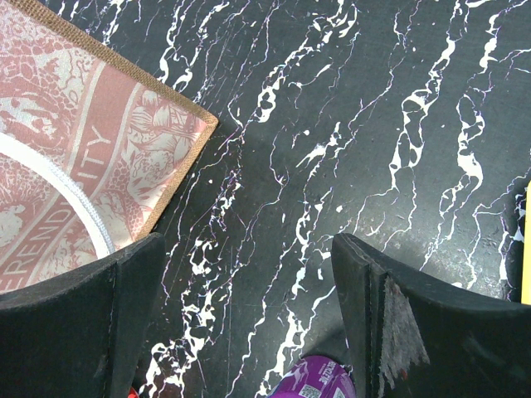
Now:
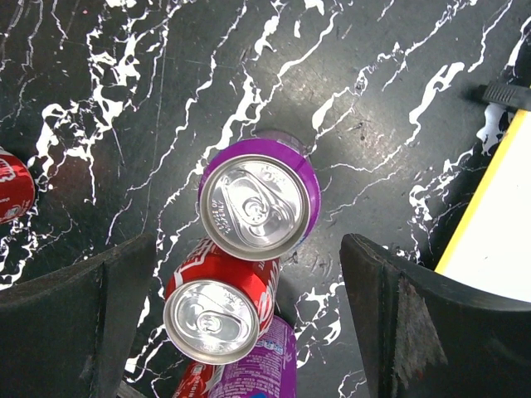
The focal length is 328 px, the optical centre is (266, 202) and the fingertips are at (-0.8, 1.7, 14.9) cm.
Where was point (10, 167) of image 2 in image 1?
out of view
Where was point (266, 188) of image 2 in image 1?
out of view
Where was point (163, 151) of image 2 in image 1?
[234, 376]
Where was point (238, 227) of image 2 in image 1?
out of view
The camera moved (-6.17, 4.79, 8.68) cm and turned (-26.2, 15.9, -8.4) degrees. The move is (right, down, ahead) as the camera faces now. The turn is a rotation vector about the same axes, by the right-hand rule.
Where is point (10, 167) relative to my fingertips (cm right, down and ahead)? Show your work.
Match in image 1: out of view, so can't triangulate
Depth ≈ 27.0 cm
Right of the camera ≈ -21.4 cm
Down from the camera ≈ -2.9 cm
Offset = (right, down, depth) − fingertips = (-21.4, -2.9, 27.0) − (-0.8, 1.7, 14.9) = (-20.6, -4.6, 12.1) cm
If I closed now, would that point be between the fingertips? no
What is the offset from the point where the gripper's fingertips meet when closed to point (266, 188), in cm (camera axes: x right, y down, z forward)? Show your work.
Match in image 1: out of view, so can't triangulate
Depth ≈ 15.5 cm
Right of the camera = (x − centre x) × depth / focal length = (266 − 266) × 15.5 / 328 = 0.0 cm
Down from the camera = (y − centre y) × depth / focal length = (188 − 202) × 15.5 / 328 = -0.7 cm
Offset = (right, down, depth) − fingertips = (0.0, -0.7, 15.5) − (-0.8, 1.7, 14.9) = (0.8, -2.4, 0.6) cm
If I closed now, would that point be between the fingertips? no
